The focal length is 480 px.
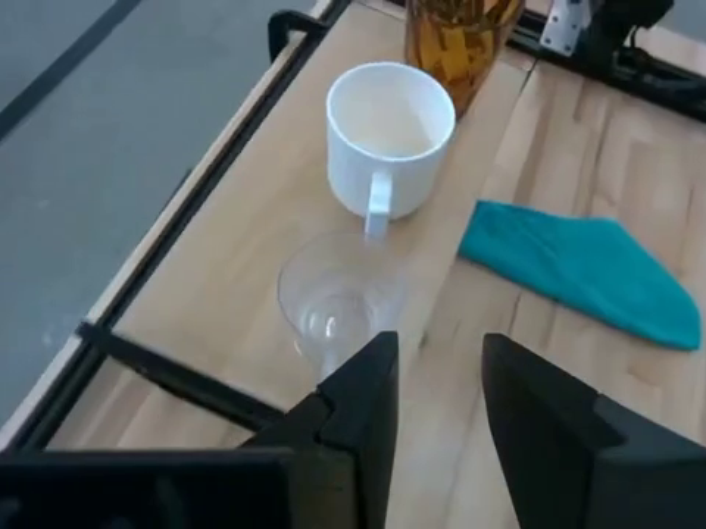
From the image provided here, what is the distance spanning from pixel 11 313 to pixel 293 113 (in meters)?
1.254

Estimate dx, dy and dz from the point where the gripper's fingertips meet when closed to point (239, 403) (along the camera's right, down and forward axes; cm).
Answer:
(-9.6, 7.3, 21.7)

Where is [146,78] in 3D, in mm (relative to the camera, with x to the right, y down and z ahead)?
(-712, -646, 1726)

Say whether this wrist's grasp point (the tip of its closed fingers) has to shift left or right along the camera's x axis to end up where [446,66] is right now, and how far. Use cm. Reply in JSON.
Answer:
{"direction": "right", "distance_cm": 6.0}

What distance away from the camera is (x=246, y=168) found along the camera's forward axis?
413mm

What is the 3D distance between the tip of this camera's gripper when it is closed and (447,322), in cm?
42.2

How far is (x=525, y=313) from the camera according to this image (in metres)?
0.525

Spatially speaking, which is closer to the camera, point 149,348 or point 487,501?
point 149,348

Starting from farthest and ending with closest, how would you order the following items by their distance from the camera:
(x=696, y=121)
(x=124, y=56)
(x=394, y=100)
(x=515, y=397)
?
(x=124, y=56) > (x=696, y=121) > (x=394, y=100) > (x=515, y=397)

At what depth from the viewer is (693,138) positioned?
645mm

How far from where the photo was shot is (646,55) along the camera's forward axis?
65.3 centimetres

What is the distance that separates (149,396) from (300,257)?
21.2 centimetres

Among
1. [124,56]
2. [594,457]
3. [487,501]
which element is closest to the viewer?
[594,457]

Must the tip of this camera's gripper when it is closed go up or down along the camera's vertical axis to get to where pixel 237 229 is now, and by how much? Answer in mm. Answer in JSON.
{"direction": "up", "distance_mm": 48}

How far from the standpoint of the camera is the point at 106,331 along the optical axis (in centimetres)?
35.1

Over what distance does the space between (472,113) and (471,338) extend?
23.6 centimetres

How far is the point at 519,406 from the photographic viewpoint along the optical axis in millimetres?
77

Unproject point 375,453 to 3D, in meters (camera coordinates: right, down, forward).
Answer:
(0.004, 0.028, 0.070)

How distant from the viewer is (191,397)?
0.341m

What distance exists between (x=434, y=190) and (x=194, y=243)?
203mm

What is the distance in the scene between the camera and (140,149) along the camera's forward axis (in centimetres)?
158.8

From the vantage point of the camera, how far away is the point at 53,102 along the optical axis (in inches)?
65.15

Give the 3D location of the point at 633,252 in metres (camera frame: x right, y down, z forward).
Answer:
(0.342, -0.015, 0.549)

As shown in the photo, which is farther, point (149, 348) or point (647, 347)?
point (647, 347)

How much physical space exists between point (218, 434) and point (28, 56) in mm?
1861

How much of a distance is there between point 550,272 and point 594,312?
2.61 inches

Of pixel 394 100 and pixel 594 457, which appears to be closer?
pixel 594 457
